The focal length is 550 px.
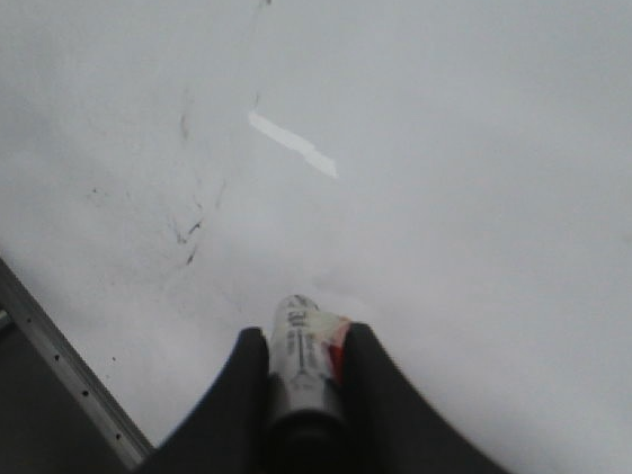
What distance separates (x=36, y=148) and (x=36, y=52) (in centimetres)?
5.8

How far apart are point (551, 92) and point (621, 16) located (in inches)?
1.15

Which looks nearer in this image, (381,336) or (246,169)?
(381,336)

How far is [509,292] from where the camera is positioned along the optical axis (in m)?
0.191

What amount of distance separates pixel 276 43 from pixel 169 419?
0.609ft

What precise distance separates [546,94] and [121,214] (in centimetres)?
21.2

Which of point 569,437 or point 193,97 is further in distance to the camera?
point 193,97

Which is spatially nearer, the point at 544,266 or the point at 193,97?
the point at 544,266

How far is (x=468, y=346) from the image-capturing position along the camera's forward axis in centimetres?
19.9

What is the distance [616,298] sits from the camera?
175 millimetres

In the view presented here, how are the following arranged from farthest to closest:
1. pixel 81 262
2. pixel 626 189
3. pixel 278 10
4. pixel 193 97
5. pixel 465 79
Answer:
pixel 81 262
pixel 193 97
pixel 278 10
pixel 465 79
pixel 626 189

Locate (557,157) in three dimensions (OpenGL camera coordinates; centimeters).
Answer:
(7.9, 2.6, -18.2)

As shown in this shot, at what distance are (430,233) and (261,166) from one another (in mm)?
83

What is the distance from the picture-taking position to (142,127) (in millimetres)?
282

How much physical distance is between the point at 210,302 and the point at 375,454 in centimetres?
19.6

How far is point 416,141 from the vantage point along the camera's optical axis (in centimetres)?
20.6

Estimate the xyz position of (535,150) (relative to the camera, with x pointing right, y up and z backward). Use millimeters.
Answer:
(73, 29, -185)

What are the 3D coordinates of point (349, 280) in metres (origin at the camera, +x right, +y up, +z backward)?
(0.014, -0.018, -0.222)

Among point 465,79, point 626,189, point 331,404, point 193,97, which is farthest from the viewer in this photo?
point 193,97

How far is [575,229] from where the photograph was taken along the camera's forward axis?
18.0cm

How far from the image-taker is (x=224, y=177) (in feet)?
0.835

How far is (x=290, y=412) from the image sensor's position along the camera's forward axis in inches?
3.59

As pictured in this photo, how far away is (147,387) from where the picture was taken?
28.1 cm
